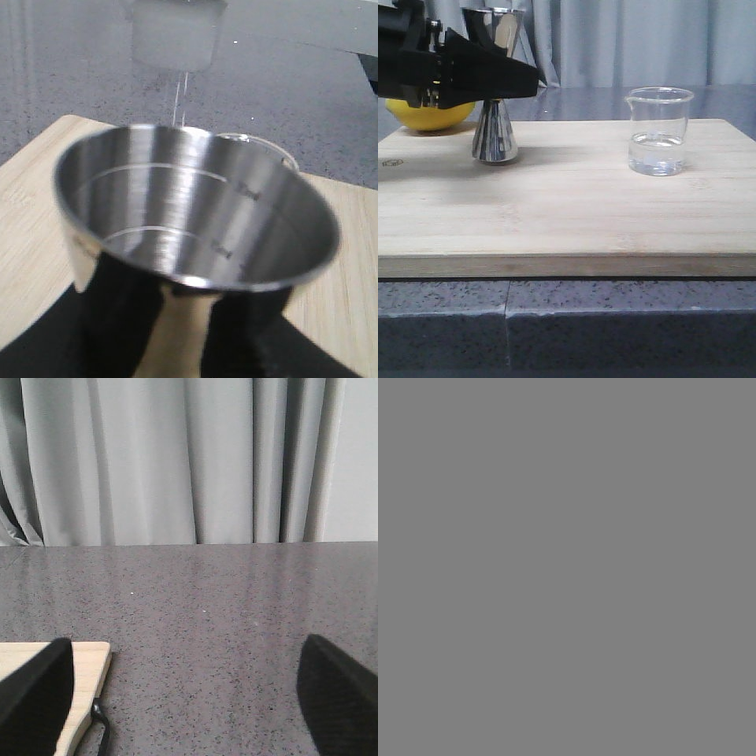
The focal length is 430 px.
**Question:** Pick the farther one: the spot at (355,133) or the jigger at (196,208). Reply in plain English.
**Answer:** Of the spot at (355,133) and the jigger at (196,208), the one farther from the camera is the spot at (355,133).

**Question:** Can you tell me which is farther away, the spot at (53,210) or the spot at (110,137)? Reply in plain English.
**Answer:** When the spot at (53,210) and the spot at (110,137) are compared by camera distance, the farther is the spot at (53,210).

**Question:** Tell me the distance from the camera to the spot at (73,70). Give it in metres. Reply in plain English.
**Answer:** The estimated depth of the spot at (73,70) from the camera is 0.482 m.

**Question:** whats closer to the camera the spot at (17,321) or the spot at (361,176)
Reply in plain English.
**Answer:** Between the spot at (361,176) and the spot at (17,321), the nearer to the camera turns out to be the spot at (17,321).

